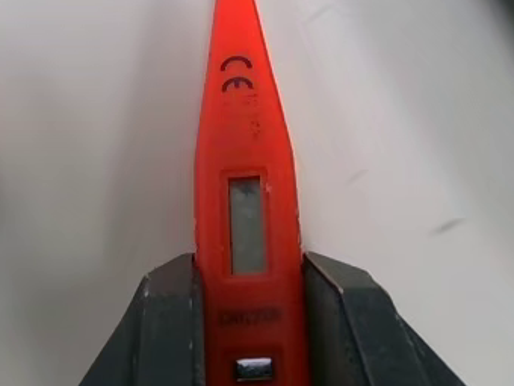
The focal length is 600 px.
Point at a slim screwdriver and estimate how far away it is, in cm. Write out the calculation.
Position in the image: (245, 226)
Edges: (195, 221), (296, 216)
Apparent size = √((296 − 195)² + (221 − 216)²) = 101 px
Physical size ≈ 1.5 cm
Distance = focal length × physical size / apparent size = 600 × 1.5 / 101 = 8.9 cm
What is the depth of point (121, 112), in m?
0.113
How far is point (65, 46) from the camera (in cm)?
11.4
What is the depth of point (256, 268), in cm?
8.6
